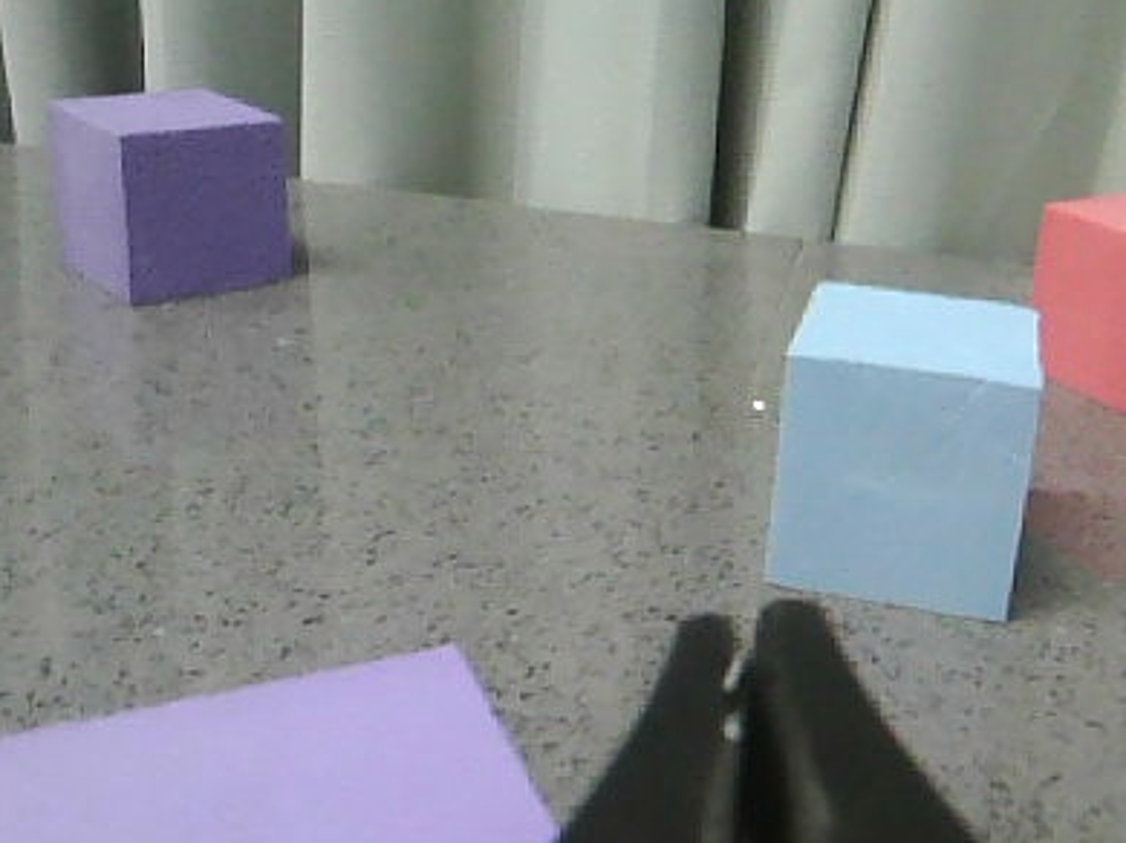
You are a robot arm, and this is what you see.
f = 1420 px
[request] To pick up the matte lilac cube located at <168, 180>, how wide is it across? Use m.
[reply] 0.082 m
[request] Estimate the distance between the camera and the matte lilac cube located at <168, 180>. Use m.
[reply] 0.488 m
